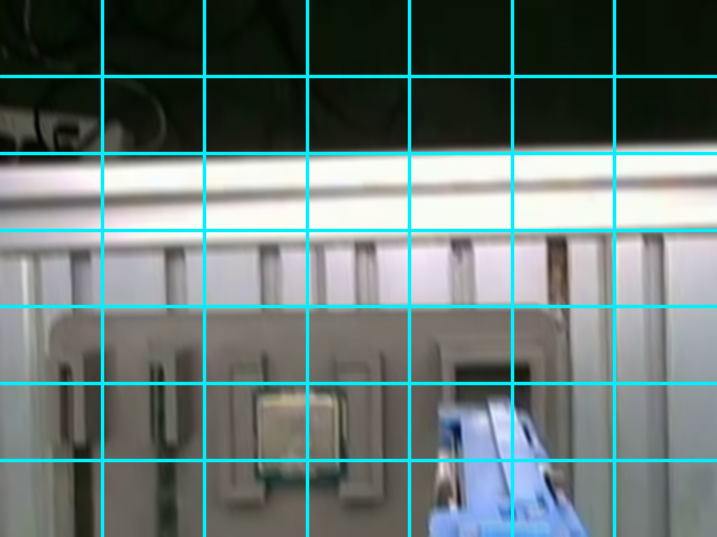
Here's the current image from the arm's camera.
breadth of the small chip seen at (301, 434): 3.5 cm
